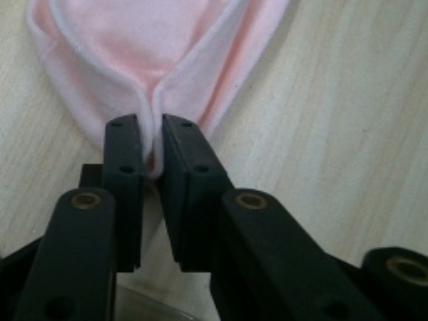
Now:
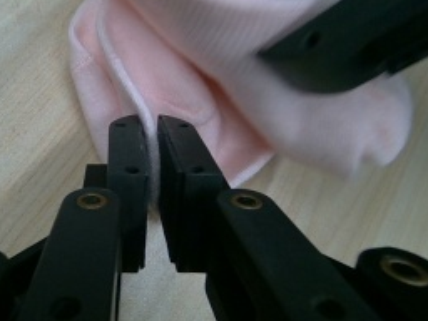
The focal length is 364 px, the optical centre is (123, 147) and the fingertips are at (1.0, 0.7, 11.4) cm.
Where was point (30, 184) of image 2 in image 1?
[14, 166]
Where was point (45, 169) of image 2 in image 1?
[25, 149]
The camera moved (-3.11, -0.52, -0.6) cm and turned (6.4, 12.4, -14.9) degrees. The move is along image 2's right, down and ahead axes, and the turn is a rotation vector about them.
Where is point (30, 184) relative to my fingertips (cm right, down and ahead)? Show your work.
Match in image 1: (14, 166)
Lens distortion: small
With the camera's turn undone = (14, 166) rotated by (-6.4, -12.4, 14.9) degrees = (-87, 168)
Shift in x = -87 - 30 = -117 px
Pixels from centre = -87 - 123 = -210 px
Depth = (focal length * move right - pixels from centre * move ahead) / shift = (364 * (-3.11) - (-210) * (-0.6)) / (-117) = (-1132.04 - 126) / (-117) = -1258.04 / (-117) = 10.8 cm
Right of the camera = (x - centre x) * depth / focal length = (30 - 123) * 10.8 / 364 = -2.8 cm
Down from the camera = (y - centre y) * depth / focal length = (184 - 147) * 10.8 / 364 = 1.1 cm
From the fingertips = (right, down, depth) - fingertips = (-2.8, 1.1, 10.8) - (1.0, 0.7, 11.4) = (-3.8, 0.4, -0.6) cm
Between the fingers? maybe
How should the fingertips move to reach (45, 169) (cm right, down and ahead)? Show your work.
Match in image 1: (25, 149)
Lens distortion: small
With the camera's turn undone = (25, 149) rotated by (-6.4, -12.4, 14.9) degrees = (-68, 153)
Shift in x = -68 - 45 = -113 px
Pixels from centre = -68 - 123 = -191 px
Depth = (focal length * move right - pixels from centre * move ahead) / shift = (364 * (-3.11) - (-191) * (-0.6)) / (-113) = (-1132.04 - 114.6) / (-113) = -1246.64 / (-113) = 11.0 cm
Right of the camera = (x - centre x) * depth / focal length = (45 - 123) * 11.0 / 364 = -2.4 cm
Down from the camera = (y - centre y) * depth / focal length = (169 - 147) * 11.0 / 364 = 0.7 cm
From the fingertips = (right, down, depth) - fingertips = (-2.4, 0.7, 11.0) - (1.0, 0.7, 11.4) = (-3.4, 0.0, -0.4) cm
Between the fingers? maybe
